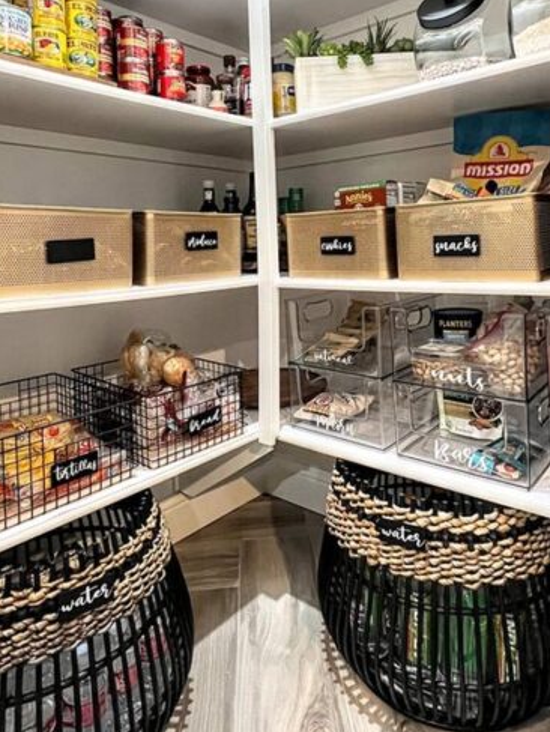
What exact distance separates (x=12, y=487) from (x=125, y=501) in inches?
12.1

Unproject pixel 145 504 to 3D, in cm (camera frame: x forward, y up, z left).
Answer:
(120, -27, 27)

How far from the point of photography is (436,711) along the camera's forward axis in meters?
1.17

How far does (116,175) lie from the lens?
1.39m

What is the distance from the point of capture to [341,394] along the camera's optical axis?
4.37 ft

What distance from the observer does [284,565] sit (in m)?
1.69

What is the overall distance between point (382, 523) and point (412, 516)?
72 millimetres

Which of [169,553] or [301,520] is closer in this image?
[169,553]

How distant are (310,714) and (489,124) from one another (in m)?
1.33

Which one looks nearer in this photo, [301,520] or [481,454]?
[481,454]

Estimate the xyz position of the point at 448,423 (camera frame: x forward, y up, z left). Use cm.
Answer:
(115, -11, -37)

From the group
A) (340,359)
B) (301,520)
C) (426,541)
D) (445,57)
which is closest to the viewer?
(445,57)

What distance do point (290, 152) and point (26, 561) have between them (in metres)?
1.28

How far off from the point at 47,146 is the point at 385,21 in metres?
0.96

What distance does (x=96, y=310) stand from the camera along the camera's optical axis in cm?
142

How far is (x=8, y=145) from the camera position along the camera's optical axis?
1177 mm

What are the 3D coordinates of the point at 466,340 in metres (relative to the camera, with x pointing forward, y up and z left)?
(1.20, 0.07, -0.45)

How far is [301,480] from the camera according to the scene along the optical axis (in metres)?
1.97

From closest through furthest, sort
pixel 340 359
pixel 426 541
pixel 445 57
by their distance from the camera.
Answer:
pixel 445 57 < pixel 426 541 < pixel 340 359

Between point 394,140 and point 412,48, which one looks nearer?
point 412,48

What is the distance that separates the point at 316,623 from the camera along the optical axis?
1.47m

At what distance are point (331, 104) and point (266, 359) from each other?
63cm

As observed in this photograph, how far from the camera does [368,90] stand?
1.05m
